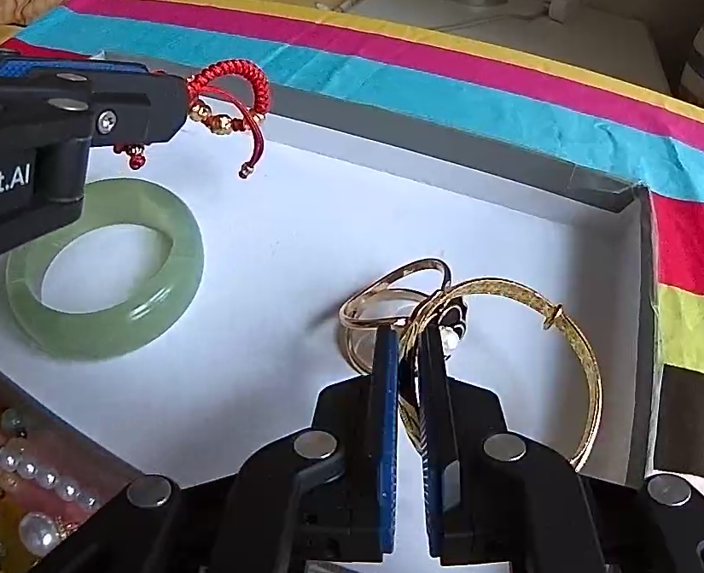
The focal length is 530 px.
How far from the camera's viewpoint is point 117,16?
36.7 cm

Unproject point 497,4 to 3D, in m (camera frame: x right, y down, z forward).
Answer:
(0.246, -0.484, 0.791)

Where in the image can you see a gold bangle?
[584,355]

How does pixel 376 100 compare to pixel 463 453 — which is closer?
pixel 463 453

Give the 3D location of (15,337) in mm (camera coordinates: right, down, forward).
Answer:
(-126, 23, 168)

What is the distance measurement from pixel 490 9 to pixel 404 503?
84.8 centimetres

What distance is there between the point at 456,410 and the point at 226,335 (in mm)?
103

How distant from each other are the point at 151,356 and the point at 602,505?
14.4 cm

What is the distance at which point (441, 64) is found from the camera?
0.315 meters

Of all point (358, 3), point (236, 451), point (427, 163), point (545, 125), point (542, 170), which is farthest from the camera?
point (358, 3)

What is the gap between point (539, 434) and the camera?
0.154m

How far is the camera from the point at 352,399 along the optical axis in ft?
0.327

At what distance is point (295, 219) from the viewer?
213 mm

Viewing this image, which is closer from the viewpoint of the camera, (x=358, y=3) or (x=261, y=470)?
(x=261, y=470)

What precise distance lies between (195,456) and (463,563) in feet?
0.327

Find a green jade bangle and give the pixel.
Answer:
(106,268)

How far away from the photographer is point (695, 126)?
28.6cm

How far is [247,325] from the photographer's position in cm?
18.0

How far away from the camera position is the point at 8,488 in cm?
12.8
